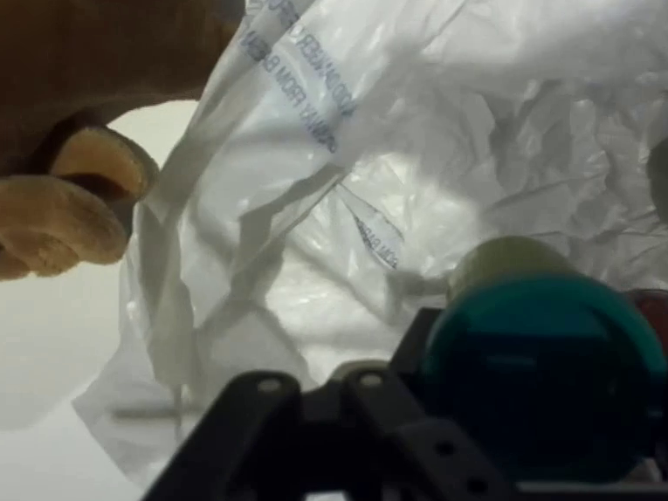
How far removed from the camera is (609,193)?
0.746 feet

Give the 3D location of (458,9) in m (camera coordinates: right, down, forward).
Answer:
(0.037, -0.071, 0.187)

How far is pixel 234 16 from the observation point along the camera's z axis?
228 mm

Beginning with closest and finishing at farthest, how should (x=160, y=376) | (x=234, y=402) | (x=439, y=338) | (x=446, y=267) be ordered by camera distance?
(x=234, y=402) → (x=439, y=338) → (x=160, y=376) → (x=446, y=267)

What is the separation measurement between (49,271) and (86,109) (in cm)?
6.0

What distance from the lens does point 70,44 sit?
197 mm

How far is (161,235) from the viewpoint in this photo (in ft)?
0.672

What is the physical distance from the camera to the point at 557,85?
0.214 meters

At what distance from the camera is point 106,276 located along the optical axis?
0.287 metres

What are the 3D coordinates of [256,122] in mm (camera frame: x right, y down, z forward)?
(-23, -38, 195)

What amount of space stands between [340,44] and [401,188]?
70 mm

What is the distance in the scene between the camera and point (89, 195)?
219 millimetres

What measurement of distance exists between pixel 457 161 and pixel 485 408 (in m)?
0.118

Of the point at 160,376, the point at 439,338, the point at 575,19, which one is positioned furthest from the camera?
the point at 160,376

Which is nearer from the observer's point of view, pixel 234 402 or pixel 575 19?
pixel 234 402

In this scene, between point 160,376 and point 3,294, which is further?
point 3,294

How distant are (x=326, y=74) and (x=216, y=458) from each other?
0.398 ft

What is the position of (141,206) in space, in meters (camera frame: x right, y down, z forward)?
(-0.058, -0.013, 0.203)

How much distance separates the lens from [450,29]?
0.190 meters

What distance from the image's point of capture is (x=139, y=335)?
209 millimetres

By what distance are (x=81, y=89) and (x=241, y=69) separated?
0.178 feet

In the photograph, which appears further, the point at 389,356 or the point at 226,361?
the point at 226,361

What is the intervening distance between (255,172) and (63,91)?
0.065 metres
